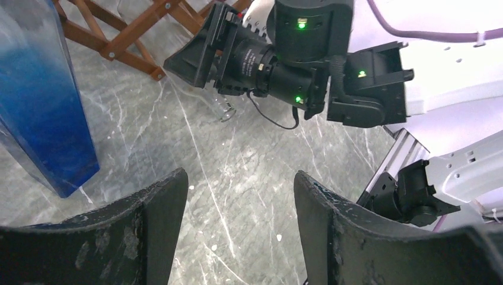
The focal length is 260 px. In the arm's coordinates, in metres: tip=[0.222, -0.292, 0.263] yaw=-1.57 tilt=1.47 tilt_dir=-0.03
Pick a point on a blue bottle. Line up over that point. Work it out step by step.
Blue bottle: pixel (46, 139)
Going straight down, the gripper lands at: (178, 251)
Error right in the image ≈ -0.146 m
Error up in the image ≈ 0.058 m
Image right, in the arm's axes = (cos(yaw), sin(yaw)) = (cos(-1.57), sin(-1.57)) = (0.001, -1.000)
Image up, in the arm's axes = (-sin(yaw), cos(yaw)) = (1.000, 0.001)
Move = error right × image right + error up × image up = -0.146 × (0.001, -1.000) + 0.058 × (1.000, 0.001) = (0.058, 0.146) m
Target = tip + move = (0.222, -0.292) + (0.058, 0.146) = (0.280, -0.146) m
Distance to move = √(0.058² + 0.146²) = 0.157 m
Lined up before moving (within 0.02 m)? 0.157 ≥ 0.02, so no
